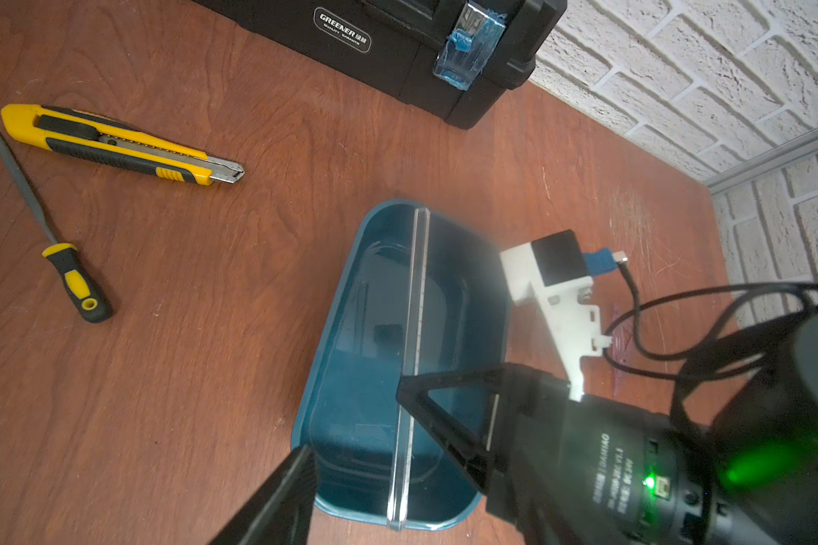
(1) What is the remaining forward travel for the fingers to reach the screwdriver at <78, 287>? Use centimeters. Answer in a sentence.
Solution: Along where the gripper points, the separation between its tips and the screwdriver at <78, 287> is 13.3 centimeters.
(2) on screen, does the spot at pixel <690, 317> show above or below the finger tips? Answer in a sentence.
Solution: In the camera image, the spot at pixel <690, 317> is above the finger tips.
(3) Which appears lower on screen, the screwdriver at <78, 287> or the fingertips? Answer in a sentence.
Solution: In the 2D image, the fingertips appear lower than the screwdriver at <78, 287>.
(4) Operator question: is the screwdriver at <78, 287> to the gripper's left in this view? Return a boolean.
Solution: True
